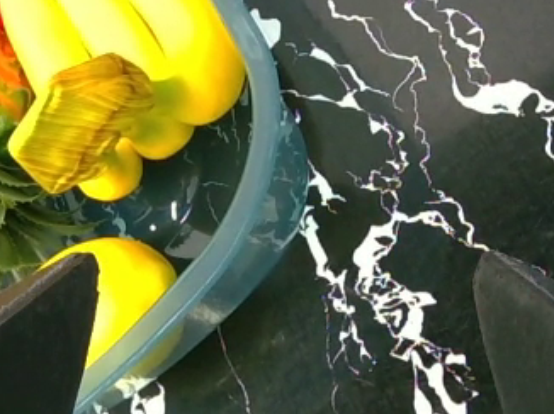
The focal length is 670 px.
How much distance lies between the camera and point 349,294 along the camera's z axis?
28.5 centimetres

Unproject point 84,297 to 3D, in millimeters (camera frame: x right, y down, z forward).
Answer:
(-41, 19, 143)

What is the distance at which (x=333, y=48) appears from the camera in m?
0.322

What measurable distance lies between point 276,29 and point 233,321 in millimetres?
151

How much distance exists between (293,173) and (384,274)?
57 mm

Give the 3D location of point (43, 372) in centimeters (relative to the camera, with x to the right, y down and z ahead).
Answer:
(-4.1, 2.9, 12.0)

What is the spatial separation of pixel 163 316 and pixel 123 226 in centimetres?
14.8

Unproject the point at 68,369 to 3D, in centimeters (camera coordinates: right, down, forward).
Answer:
(-4.1, 3.2, 13.3)

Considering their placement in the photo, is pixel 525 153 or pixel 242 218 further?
pixel 525 153

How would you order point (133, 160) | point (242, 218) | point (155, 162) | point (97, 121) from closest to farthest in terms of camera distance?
1. point (242, 218)
2. point (97, 121)
3. point (133, 160)
4. point (155, 162)

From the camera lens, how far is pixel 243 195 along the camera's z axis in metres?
0.229

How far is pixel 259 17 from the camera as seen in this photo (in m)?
0.354

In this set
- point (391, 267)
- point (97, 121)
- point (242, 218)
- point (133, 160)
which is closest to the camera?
point (242, 218)

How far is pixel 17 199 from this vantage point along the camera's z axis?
33.2cm

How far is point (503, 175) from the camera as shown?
0.851ft

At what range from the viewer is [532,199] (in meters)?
0.251

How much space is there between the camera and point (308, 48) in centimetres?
33.0

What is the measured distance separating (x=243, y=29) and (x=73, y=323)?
144mm

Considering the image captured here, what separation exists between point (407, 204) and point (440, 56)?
67 millimetres

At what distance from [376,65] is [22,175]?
189 millimetres

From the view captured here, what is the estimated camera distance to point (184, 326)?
0.245 meters

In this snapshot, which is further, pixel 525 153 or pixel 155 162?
pixel 155 162

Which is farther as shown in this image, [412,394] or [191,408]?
[191,408]
